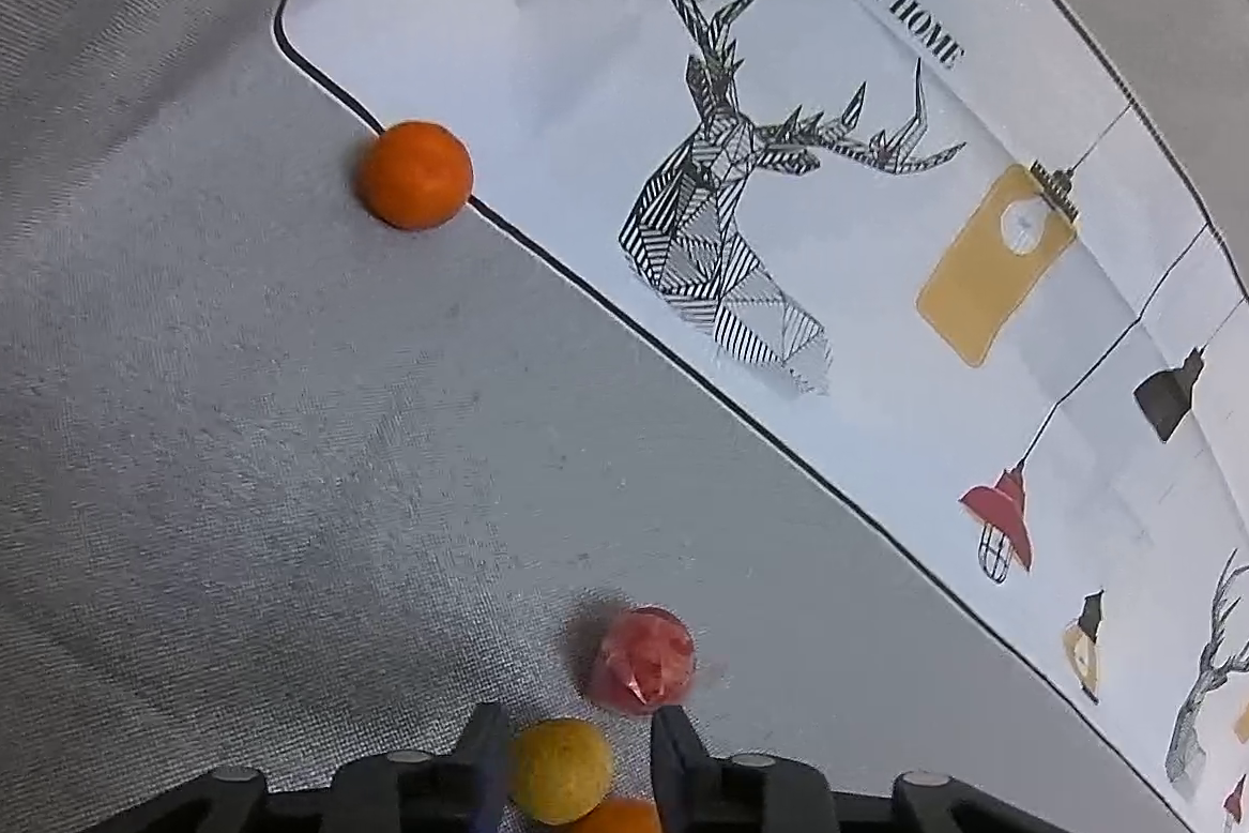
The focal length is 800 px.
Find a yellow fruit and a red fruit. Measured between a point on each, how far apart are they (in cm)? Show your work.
Yellow fruit: pixel (560, 769), depth ≈ 18.9 cm
Red fruit: pixel (643, 659), depth ≈ 21.5 cm
Gap in the image plane ≈ 3.2 cm
Depth gap = 21.5 - 18.9 = 2.6 cm
Straight-line distance = √(gap in the image plane² + depth gap²) = √(3.2² + 2.6²) = 4.1 cm
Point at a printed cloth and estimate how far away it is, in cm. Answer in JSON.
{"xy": [825, 169], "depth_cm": 34.8}
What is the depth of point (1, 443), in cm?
14.7
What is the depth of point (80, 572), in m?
0.151
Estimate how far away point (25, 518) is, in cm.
14.6
